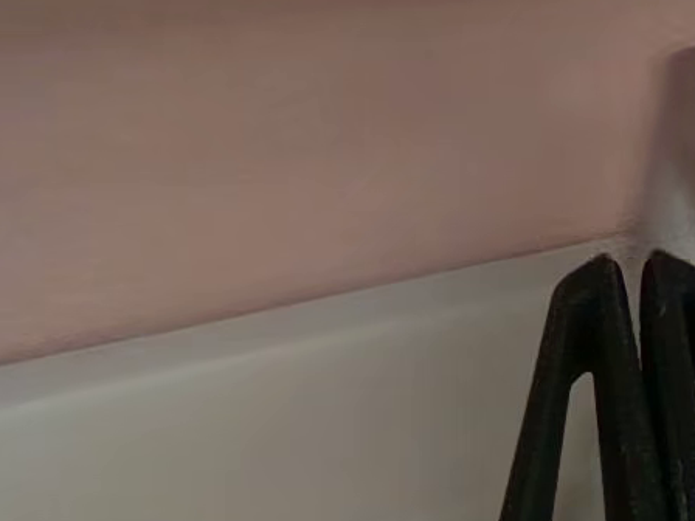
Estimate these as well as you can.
The camera is separated from the point at 278,216 by 260 mm.
The distance separating the point at 14,11 and the point at 683,269 is roughly 151 mm.
The distance from the camera to the point at 683,269 comes out to 119 mm.
